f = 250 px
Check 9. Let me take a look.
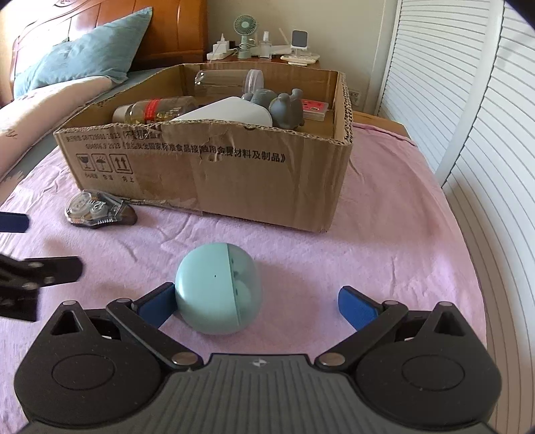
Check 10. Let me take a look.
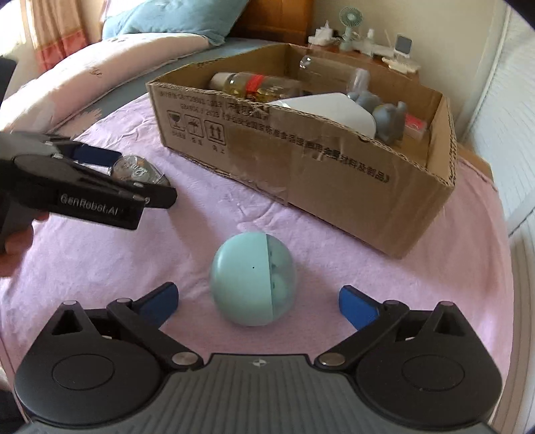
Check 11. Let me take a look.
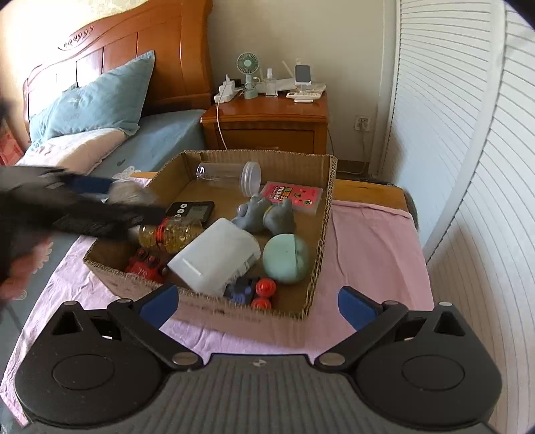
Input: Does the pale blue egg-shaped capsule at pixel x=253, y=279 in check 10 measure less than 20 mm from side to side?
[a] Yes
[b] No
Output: [b] No
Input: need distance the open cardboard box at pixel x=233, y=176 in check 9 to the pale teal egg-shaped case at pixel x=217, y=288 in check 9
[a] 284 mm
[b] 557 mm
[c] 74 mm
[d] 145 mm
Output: [c] 74 mm
